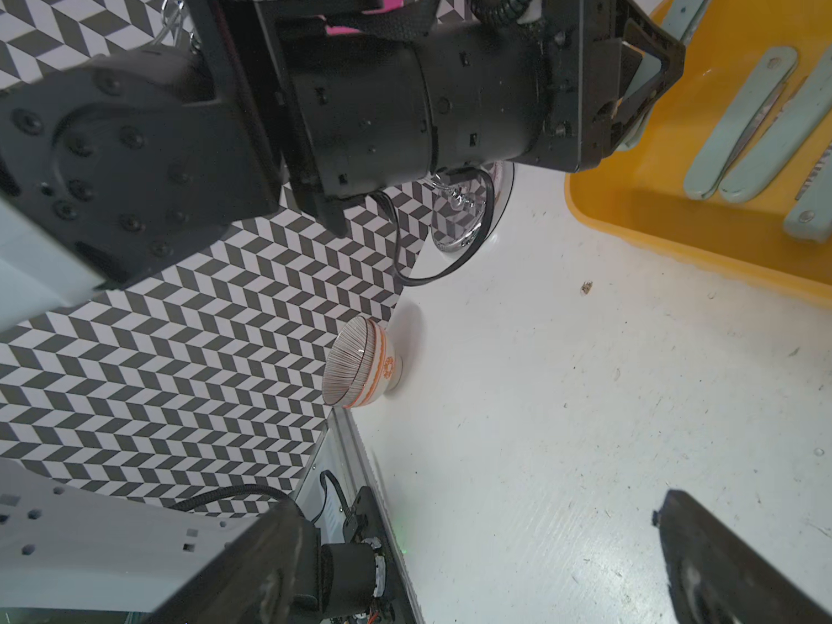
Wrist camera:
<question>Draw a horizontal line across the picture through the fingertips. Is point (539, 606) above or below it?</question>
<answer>below</answer>
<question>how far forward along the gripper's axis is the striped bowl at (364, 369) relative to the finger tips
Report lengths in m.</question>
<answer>0.298 m</answer>
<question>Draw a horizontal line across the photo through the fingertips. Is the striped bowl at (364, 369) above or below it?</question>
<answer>above</answer>
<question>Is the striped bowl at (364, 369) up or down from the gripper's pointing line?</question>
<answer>down</answer>
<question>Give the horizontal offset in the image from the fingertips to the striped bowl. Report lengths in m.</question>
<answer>0.105 m left</answer>
